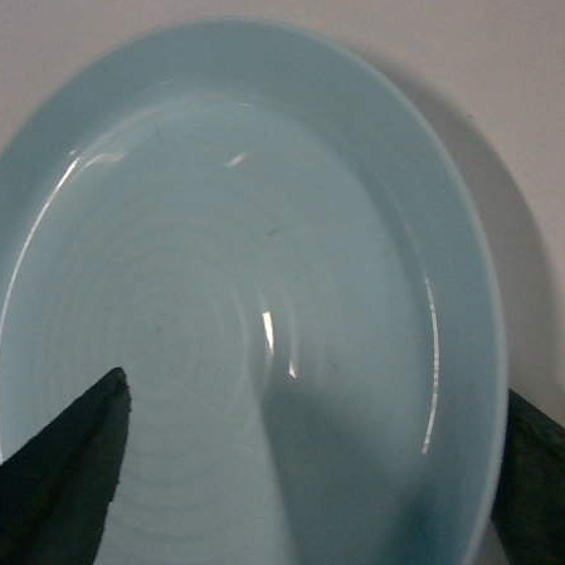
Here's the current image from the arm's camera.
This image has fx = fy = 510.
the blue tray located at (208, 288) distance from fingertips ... 5 cm
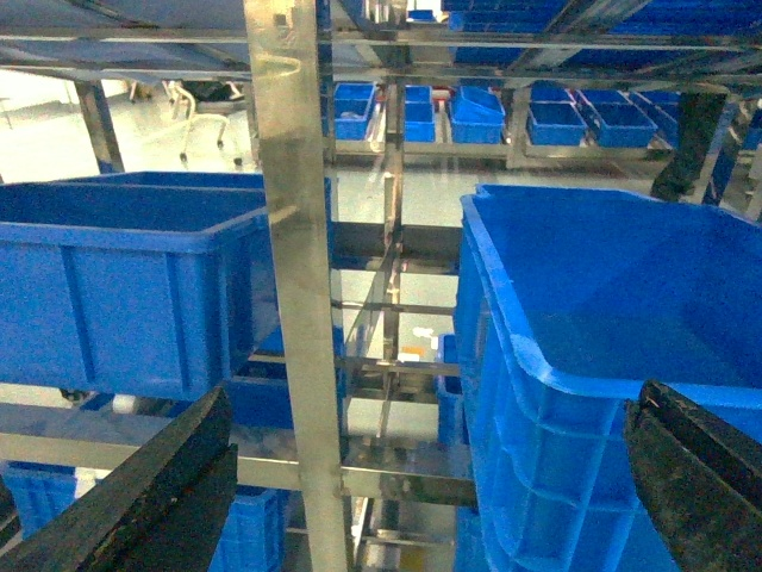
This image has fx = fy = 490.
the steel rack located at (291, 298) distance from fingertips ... 25 cm
